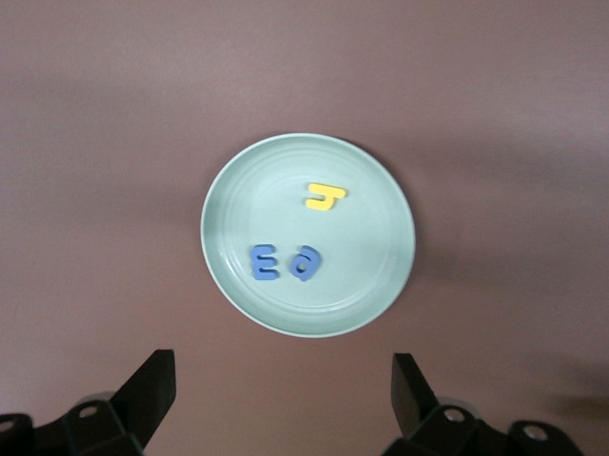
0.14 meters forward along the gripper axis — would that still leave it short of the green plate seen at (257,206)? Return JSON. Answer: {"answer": true}
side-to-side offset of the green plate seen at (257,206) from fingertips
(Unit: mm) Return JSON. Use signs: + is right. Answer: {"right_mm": -39}
